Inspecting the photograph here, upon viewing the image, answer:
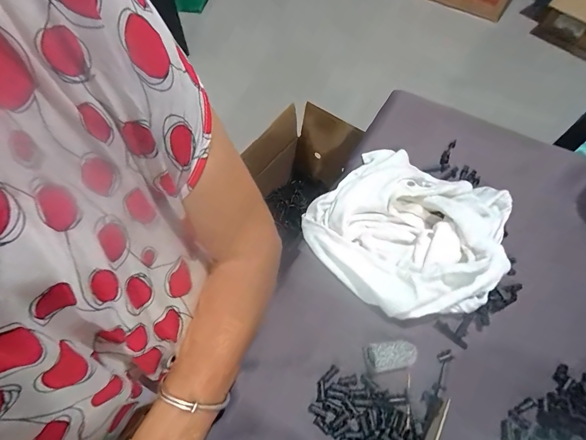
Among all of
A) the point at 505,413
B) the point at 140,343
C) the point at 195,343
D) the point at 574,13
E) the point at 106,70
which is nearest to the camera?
the point at 106,70

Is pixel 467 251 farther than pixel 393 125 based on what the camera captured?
No

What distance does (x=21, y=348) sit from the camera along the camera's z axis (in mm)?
147

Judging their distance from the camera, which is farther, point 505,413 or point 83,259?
point 505,413

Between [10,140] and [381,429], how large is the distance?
326 millimetres

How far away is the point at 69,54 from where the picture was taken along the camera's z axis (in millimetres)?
145

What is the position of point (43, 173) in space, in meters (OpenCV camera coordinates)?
(-0.118, -0.022, 0.147)

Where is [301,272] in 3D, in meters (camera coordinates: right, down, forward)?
(0.009, 0.057, 0.339)

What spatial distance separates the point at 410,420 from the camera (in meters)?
0.276

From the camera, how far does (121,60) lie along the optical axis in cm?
15.8

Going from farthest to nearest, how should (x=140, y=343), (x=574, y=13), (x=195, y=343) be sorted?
(x=574, y=13) → (x=195, y=343) → (x=140, y=343)

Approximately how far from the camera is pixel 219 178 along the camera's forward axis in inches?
9.67

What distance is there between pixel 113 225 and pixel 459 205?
0.317 m

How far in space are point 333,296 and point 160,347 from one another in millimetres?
170

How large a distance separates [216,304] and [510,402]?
0.282 meters

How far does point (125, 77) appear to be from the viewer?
16.1 cm

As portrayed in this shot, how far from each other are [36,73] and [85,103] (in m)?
0.021

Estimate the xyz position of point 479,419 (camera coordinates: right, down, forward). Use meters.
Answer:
(0.166, 0.178, 0.277)

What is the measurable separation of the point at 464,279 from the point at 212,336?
0.787ft

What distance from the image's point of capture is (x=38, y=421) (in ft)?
0.564

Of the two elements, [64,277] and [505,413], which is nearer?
[64,277]

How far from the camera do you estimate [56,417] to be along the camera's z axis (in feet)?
0.593

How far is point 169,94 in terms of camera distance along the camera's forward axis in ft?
0.596
